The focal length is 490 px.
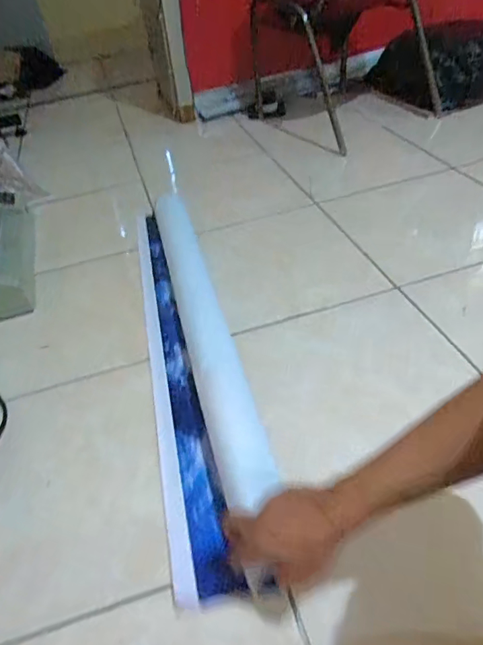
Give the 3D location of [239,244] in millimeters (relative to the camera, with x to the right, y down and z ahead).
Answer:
(-4, -170, 1061)

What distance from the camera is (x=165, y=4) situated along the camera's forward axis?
172.9 centimetres

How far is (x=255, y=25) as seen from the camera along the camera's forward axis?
158.0 cm

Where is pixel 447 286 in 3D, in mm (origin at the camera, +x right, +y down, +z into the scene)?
(401, -70, 950)

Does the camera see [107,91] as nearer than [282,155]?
No

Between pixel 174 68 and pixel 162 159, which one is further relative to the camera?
pixel 174 68

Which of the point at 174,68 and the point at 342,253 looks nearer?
the point at 342,253

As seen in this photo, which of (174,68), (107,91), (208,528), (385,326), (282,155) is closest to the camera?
(208,528)

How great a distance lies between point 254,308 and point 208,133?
43.72 inches

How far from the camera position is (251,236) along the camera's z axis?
3.534 ft

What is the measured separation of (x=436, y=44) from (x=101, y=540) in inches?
63.73

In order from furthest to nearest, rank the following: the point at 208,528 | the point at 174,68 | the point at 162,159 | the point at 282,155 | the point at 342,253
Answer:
the point at 174,68, the point at 162,159, the point at 282,155, the point at 342,253, the point at 208,528

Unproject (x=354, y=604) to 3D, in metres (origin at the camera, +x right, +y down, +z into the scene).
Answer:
(0.127, 0.316, 0.547)

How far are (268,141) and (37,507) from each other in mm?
1301

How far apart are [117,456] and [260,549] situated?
341 millimetres

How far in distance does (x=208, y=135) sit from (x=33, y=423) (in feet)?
4.488

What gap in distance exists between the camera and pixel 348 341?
34.75 inches

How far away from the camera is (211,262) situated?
41.47 inches

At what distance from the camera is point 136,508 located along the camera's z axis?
0.685m

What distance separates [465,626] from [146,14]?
6.874 feet

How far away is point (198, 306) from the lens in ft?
3.275

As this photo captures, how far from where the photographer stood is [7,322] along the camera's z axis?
101.1 cm

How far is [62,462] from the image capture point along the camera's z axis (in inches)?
30.11
